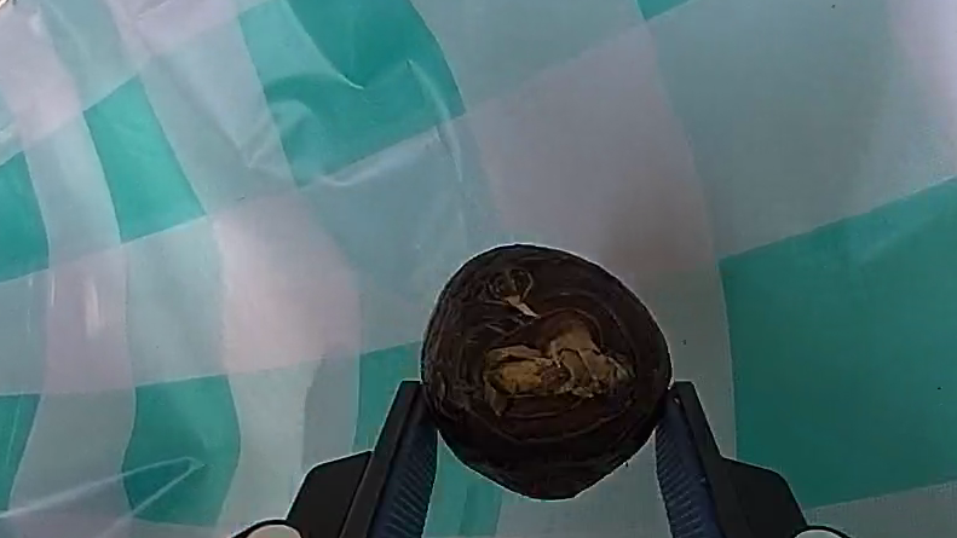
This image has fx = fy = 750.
Determine whether the dark brown round fruit is wider than 0.02 m. Reply YES or NO.

YES

Depth estimate for the dark brown round fruit, please. In metres, please.

0.110 m

